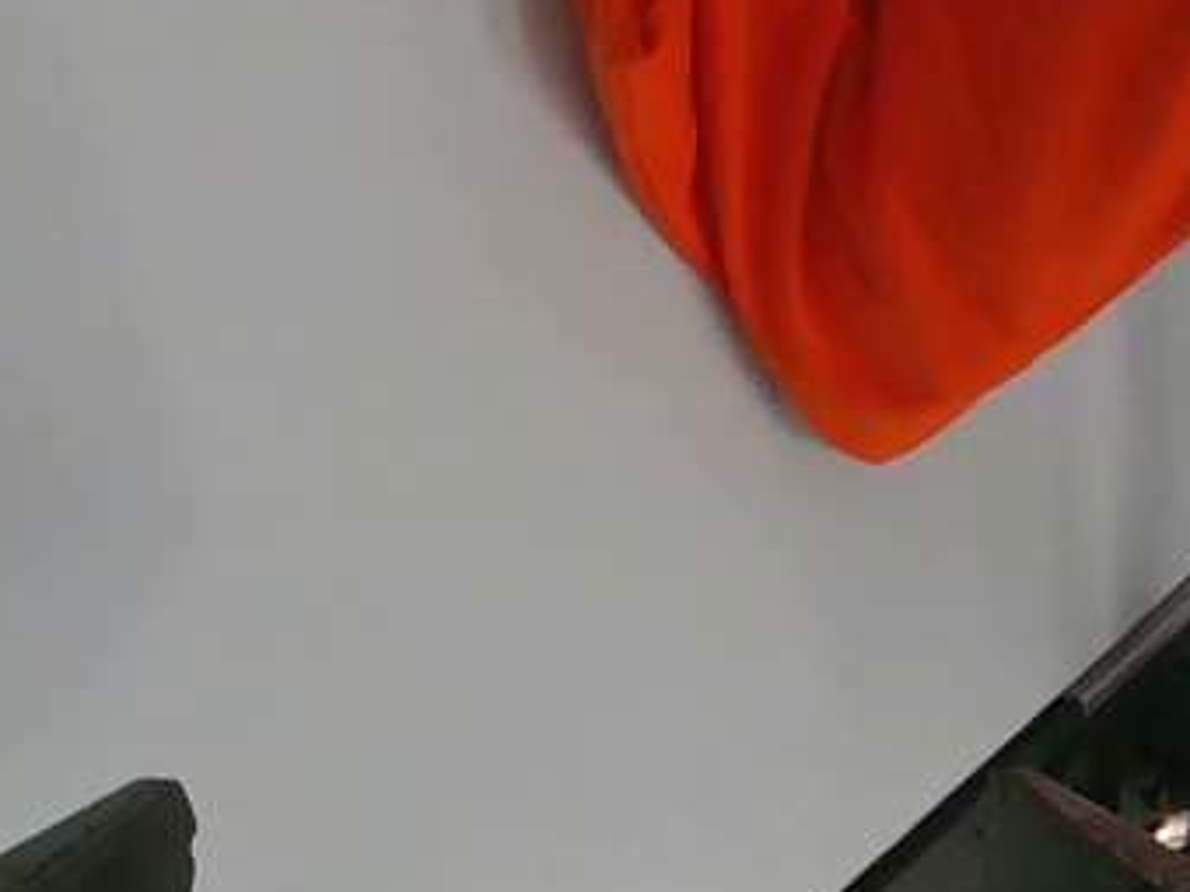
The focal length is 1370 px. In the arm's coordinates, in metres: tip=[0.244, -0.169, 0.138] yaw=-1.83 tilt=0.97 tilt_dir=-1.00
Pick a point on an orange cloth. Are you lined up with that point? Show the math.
Orange cloth: pixel (939, 54)
Where the gripper would land if it went straight down: (75, 635)
Offset right in the image: about 0.178 m
Offset up in the image: about 0.109 m
Image right, in the arm's axes = (cos(yaw), sin(yaw)) = (cos(-1.83), sin(-1.83)) = (-0.256, -0.967)
Image up, in the arm's axes = (-sin(yaw), cos(yaw)) = (0.967, -0.256)
Move = offset right * image right + offset up * image up = 0.178 * (-0.256, -0.967) + 0.109 * (0.967, -0.256) = (0.060, -0.200) m
New position = tip + move = (0.244, -0.169) + (0.060, -0.200) = (0.304, -0.369) m
Length of the move = sqrt(0.060^2 + (-0.200)^2) = 0.209 m
Lined up (within 0.02 m)? 0.209 >= 0.02, so no
